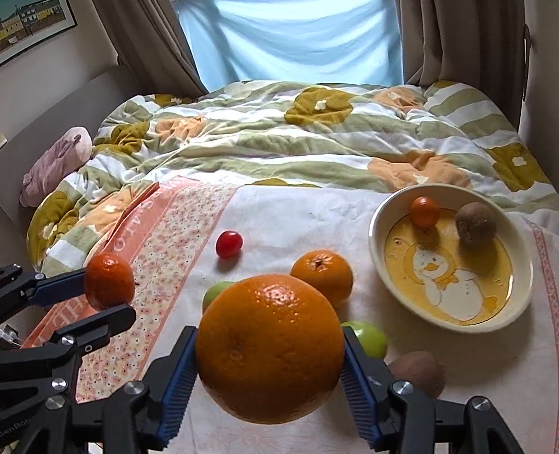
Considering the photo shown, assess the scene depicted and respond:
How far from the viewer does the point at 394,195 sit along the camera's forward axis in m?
0.313

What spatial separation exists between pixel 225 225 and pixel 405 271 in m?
0.239

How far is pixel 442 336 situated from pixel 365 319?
0.263 feet

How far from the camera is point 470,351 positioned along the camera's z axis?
0.203 m

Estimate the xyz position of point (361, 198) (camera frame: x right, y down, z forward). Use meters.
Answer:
(0.112, -0.040, 0.374)

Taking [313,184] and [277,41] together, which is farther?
[277,41]

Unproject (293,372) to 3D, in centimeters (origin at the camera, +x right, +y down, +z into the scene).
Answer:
(0.5, 4.4, 7.8)

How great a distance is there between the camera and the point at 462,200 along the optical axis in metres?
0.306

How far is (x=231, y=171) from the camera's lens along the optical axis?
841mm

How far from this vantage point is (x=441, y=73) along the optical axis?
2.964 feet

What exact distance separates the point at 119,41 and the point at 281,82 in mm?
1068

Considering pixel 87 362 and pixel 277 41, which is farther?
pixel 277 41

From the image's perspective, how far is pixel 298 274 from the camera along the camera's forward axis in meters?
0.253

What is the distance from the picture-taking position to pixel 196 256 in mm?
352

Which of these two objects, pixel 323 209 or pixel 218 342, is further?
pixel 323 209

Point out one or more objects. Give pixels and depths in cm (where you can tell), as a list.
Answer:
- cream bowl (520, 294)
- cherry tomato (229, 244): 33.0 cm
- small tangerine (425, 212): 29.1 cm
- kiwi (420, 371): 17.5 cm
- mandarin (323, 275): 24.2 cm

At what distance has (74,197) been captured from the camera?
85.5 centimetres

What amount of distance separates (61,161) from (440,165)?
1.313m
